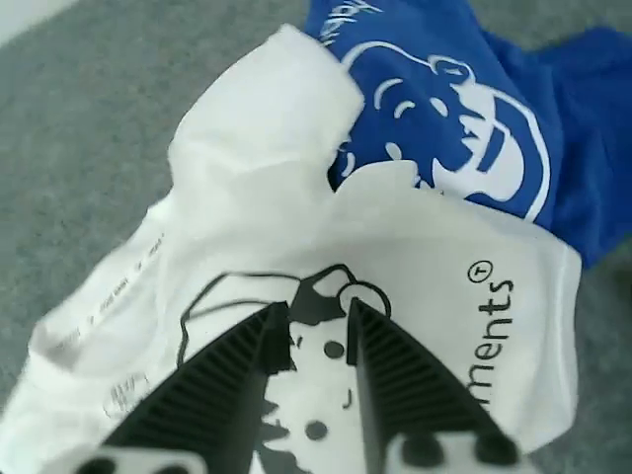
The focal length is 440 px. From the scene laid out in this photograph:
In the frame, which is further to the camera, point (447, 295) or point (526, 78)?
point (526, 78)

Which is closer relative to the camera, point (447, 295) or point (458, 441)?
point (458, 441)

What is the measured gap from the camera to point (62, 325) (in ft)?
0.938

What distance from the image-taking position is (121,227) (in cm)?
31.6

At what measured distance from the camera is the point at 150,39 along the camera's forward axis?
1.148 feet

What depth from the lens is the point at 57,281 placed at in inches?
12.23

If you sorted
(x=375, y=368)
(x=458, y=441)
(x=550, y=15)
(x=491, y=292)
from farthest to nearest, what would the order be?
(x=550, y=15)
(x=491, y=292)
(x=375, y=368)
(x=458, y=441)

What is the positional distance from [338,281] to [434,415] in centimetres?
12.5

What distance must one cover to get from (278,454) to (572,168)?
0.243 m

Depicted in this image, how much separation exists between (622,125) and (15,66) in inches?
17.65

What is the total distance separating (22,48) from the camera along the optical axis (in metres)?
0.358

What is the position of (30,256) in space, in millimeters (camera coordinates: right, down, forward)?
(-201, 13, 316)

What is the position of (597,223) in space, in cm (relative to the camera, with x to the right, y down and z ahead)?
(17.3, -0.9, 27.2)

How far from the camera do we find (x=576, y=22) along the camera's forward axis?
324mm

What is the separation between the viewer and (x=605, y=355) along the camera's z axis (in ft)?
0.882

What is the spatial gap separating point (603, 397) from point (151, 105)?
35.9 centimetres

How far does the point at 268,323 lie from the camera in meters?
0.120
